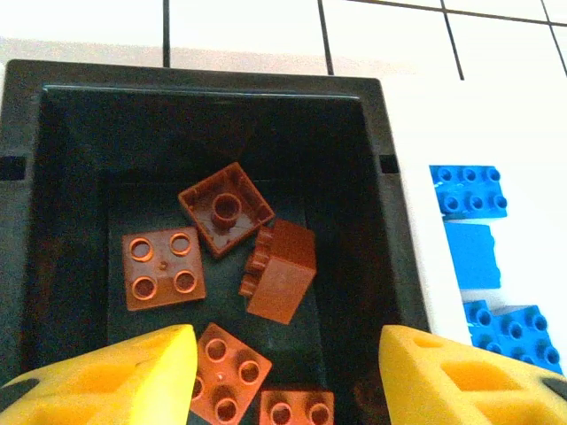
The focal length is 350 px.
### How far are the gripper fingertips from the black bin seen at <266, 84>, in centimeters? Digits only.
8.2

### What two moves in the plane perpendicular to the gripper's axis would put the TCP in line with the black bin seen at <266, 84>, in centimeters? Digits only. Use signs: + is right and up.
-0.7, 5.9

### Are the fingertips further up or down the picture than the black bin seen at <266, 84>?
down

